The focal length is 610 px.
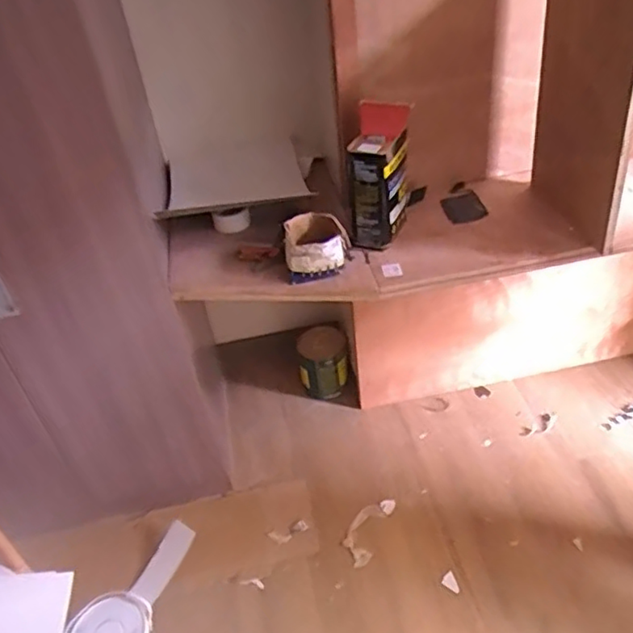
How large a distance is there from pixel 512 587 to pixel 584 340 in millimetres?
886

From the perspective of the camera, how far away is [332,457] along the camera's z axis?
6.265 ft

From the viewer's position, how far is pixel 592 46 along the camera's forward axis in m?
1.159

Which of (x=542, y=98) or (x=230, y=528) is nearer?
(x=542, y=98)

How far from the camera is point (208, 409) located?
5.681ft

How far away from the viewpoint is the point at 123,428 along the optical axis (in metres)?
1.666

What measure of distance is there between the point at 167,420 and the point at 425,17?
120.6cm

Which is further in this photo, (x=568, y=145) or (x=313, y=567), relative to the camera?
(x=313, y=567)

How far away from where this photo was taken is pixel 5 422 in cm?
158.3

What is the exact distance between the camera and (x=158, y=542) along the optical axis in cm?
168.5

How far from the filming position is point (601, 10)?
111.0 centimetres

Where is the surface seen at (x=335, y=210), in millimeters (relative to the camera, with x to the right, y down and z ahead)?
(44, -247, 1407)

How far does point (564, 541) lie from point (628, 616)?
22.3cm

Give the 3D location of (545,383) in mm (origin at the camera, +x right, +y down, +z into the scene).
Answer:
(778, 229, 2059)

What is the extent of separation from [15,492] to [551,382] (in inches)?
66.42

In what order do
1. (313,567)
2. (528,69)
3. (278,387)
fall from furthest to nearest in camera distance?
(278,387) > (313,567) > (528,69)

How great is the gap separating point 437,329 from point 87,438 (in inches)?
41.85

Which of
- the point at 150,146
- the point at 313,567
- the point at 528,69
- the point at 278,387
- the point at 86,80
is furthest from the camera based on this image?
the point at 278,387

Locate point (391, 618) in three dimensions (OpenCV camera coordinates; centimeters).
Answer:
(18.9, 75.3, 151.4)

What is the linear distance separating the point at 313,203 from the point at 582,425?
3.765 feet

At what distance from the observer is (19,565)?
4.078 feet

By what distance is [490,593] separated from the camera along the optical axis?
1.544m

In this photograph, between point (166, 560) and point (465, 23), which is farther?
point (166, 560)
